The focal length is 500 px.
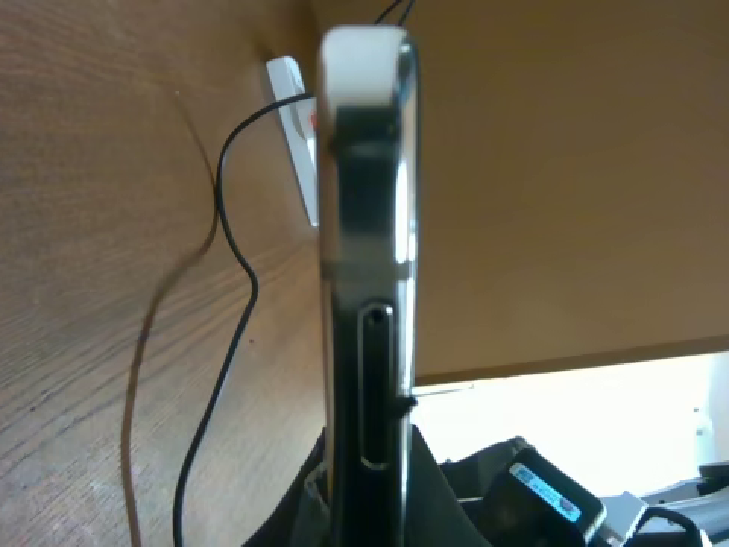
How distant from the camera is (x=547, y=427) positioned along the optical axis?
8.972 ft

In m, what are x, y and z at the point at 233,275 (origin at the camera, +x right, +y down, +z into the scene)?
(-0.104, 0.002, 0.396)

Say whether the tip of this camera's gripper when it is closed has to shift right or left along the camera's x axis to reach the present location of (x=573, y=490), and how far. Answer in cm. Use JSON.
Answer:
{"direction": "right", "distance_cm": 8.5}

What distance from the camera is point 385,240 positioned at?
55mm

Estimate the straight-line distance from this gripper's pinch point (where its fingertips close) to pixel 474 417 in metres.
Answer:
2.69

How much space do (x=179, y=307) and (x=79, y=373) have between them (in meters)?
0.09

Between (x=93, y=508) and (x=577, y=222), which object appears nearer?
(x=93, y=508)

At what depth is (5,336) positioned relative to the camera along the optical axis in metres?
0.20

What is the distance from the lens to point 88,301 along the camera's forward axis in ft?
0.81

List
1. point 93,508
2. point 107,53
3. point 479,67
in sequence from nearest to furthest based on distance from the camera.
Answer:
point 93,508 → point 107,53 → point 479,67

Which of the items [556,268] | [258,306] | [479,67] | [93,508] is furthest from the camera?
[556,268]

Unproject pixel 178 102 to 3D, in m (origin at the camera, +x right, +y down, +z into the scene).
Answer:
(-0.138, -0.127, 0.372)

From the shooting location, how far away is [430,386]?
1.04m

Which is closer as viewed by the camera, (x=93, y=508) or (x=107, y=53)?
(x=93, y=508)

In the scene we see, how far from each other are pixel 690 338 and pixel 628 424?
6.680ft

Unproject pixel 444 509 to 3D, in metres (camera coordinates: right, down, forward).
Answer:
(0.010, 0.030, 0.062)

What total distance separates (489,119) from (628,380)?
2247 mm

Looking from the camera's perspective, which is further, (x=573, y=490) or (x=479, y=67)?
(x=479, y=67)

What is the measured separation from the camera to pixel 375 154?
5.3 cm

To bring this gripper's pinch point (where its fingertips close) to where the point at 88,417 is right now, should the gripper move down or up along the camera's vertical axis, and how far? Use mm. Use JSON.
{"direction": "down", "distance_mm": 32}

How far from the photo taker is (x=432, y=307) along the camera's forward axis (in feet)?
3.19

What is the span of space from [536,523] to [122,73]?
0.34m

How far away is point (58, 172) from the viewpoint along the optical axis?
245 millimetres

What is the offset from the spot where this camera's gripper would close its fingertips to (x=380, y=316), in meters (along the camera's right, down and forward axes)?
(-0.001, -0.029, -0.038)

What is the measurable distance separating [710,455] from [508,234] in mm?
2557

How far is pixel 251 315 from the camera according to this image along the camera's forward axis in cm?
41.0

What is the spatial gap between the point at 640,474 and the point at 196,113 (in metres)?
3.12
